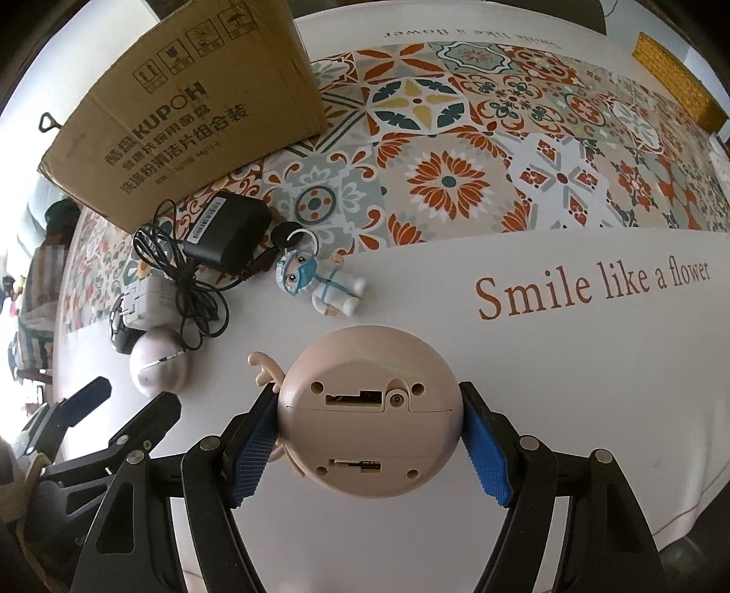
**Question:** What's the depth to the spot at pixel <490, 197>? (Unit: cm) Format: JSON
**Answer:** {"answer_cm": 15.9}

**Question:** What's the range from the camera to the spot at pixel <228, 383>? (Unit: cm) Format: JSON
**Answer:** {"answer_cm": 16.3}

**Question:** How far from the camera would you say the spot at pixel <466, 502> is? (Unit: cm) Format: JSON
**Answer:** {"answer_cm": 12.6}

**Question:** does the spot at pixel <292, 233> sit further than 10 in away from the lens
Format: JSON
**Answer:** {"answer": false}

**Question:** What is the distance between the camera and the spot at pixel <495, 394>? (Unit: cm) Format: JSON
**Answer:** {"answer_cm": 13.6}

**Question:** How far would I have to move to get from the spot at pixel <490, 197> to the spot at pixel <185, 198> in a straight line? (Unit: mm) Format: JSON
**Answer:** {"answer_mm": 263}

